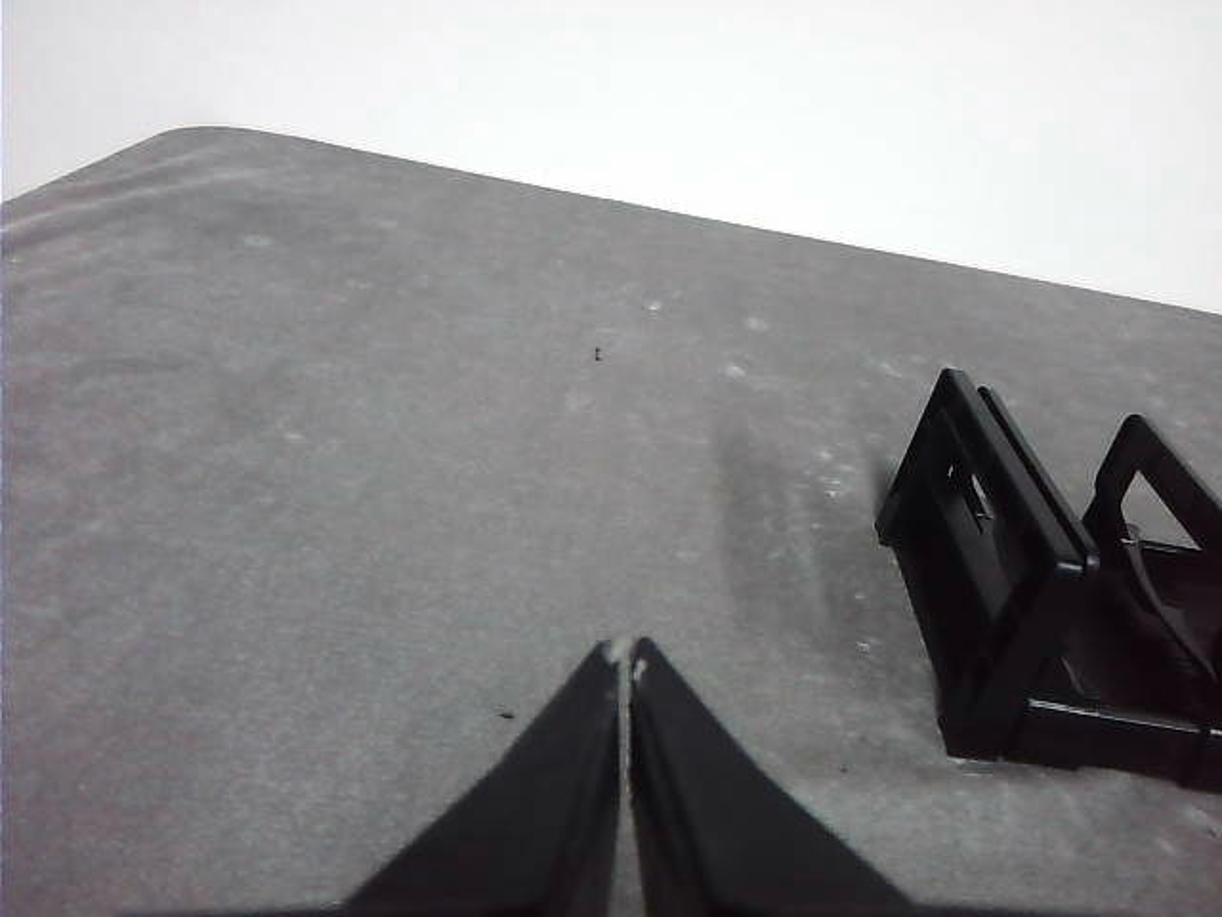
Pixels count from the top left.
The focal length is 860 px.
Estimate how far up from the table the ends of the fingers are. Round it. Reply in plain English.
The tips are 5 inches up.

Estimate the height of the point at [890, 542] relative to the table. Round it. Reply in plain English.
It's 0 inches up.

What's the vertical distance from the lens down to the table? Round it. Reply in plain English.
It's 8 inches up.

